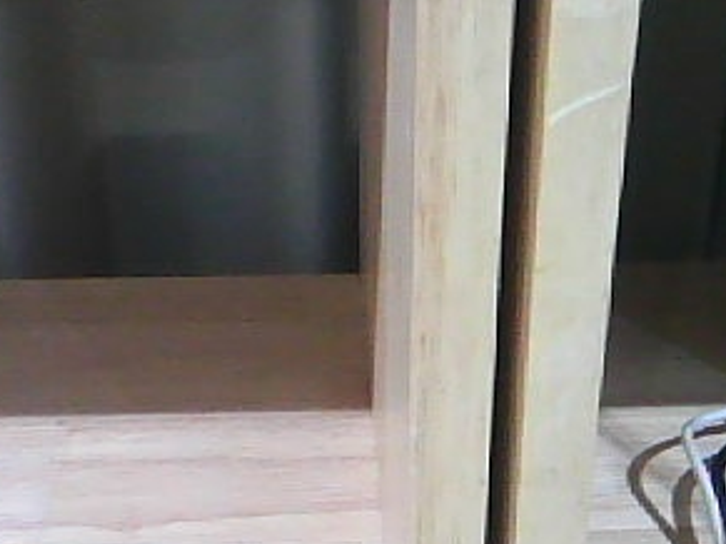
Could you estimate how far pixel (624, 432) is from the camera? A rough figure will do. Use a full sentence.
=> From the lens, pixel (624, 432) is about 45cm away.
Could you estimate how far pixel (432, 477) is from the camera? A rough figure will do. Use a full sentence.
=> From the lens, pixel (432, 477) is about 26cm away.
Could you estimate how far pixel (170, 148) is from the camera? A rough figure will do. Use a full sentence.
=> From the lens, pixel (170, 148) is about 63cm away.
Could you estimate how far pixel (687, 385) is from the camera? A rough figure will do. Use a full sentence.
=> From the lens, pixel (687, 385) is about 48cm away.
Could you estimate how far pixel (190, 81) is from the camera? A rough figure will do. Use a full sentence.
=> From the lens, pixel (190, 81) is about 61cm away.
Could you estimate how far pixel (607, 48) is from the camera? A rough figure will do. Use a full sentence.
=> From the lens, pixel (607, 48) is about 23cm away.
